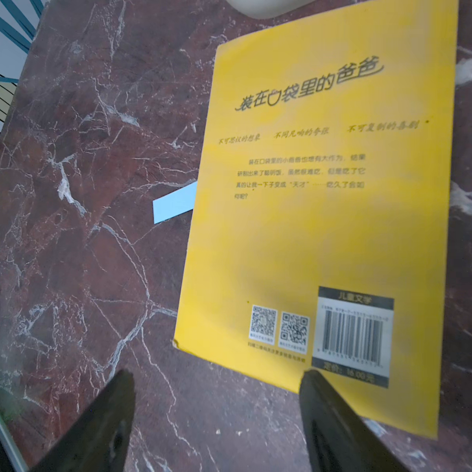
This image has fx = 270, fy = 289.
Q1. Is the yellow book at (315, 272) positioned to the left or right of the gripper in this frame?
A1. right

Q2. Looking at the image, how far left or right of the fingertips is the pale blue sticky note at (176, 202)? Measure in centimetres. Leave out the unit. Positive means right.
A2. -3.3

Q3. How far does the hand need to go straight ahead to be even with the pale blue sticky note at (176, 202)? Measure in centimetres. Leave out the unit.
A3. 13.8

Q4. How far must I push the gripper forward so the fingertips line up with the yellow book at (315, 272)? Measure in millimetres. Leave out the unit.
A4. 58

